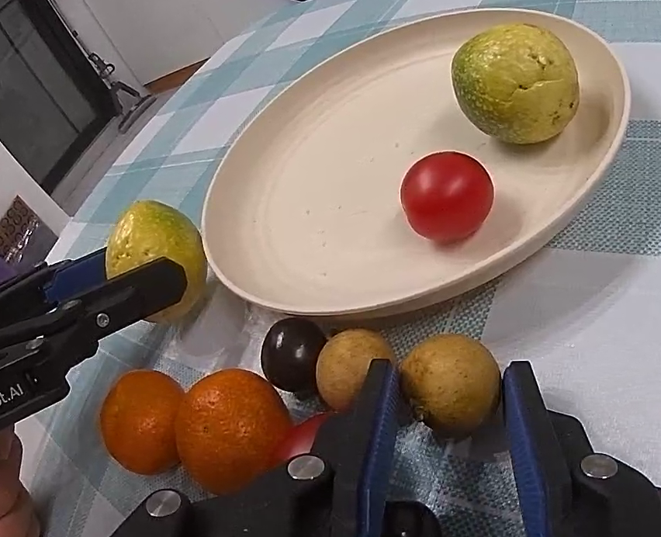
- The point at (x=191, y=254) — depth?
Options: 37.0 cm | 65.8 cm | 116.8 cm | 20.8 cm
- 20.8 cm
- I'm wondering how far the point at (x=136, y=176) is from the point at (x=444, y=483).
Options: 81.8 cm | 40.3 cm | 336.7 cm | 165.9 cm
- 40.3 cm
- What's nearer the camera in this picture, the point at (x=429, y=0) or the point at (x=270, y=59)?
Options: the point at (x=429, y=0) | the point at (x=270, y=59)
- the point at (x=429, y=0)
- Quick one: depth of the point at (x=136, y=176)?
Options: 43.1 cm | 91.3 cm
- 43.1 cm
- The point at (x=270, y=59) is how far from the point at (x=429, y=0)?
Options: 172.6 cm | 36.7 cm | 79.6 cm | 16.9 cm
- 16.9 cm
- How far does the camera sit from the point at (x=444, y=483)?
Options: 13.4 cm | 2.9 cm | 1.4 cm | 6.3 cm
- 13.4 cm
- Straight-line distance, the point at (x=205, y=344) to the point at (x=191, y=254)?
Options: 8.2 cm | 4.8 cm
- 4.8 cm
